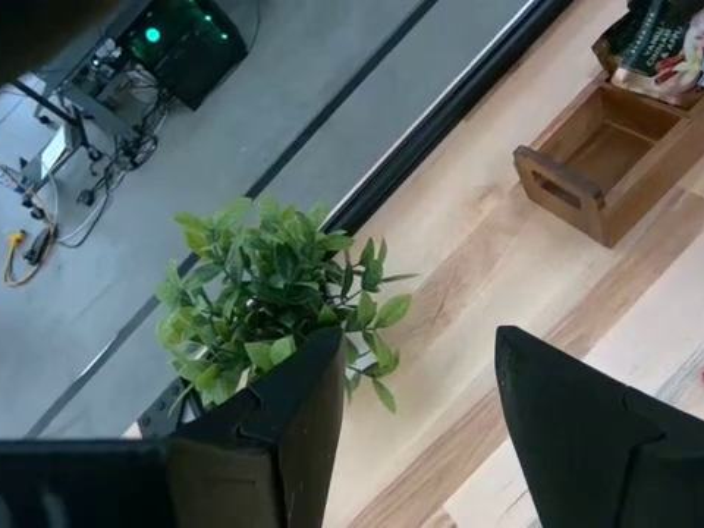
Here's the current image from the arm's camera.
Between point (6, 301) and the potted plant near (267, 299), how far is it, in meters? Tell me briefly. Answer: Looks like 3.21 m.
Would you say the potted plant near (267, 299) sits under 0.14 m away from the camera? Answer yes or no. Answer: No
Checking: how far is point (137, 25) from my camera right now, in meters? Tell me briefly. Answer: The depth is 2.35 m.
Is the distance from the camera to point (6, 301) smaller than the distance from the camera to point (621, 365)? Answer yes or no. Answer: No
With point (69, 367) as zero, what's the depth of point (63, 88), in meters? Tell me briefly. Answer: Around 0.44 m deeper.
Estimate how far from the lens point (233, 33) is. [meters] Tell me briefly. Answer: Close to 2.57 m.
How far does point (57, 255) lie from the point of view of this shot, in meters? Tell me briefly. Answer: 2.79 m or so.
